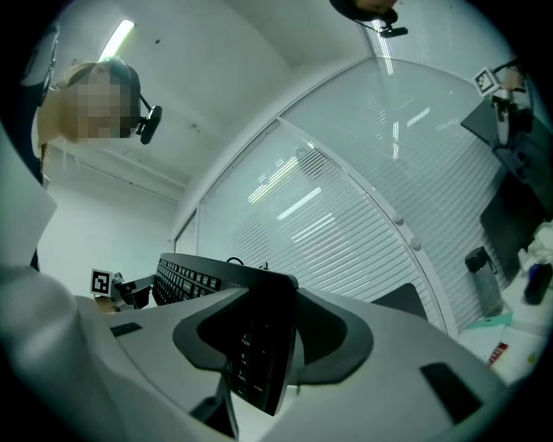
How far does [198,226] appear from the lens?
1.256 metres

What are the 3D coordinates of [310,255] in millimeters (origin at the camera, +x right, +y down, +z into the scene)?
(143, 121, 489)

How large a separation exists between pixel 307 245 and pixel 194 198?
1.623 m

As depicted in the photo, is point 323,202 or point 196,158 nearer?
point 323,202

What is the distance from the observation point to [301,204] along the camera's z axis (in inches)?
23.33

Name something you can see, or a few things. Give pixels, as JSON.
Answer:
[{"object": "keyboard", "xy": [193, 274]}]

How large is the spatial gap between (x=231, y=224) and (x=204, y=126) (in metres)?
2.029

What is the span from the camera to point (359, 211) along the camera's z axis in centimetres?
42.2

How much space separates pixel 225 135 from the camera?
172.4 cm

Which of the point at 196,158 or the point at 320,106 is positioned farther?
the point at 196,158

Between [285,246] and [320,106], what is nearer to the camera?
[285,246]

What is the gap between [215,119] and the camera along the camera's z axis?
67.74 inches

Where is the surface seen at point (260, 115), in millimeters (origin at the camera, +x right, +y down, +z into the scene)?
(-142, -1177, 1176)

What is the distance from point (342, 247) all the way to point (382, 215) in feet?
0.572

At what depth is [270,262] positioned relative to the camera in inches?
23.42

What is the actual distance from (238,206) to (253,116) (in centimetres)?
119.5

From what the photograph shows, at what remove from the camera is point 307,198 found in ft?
1.908

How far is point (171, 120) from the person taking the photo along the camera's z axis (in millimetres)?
1495
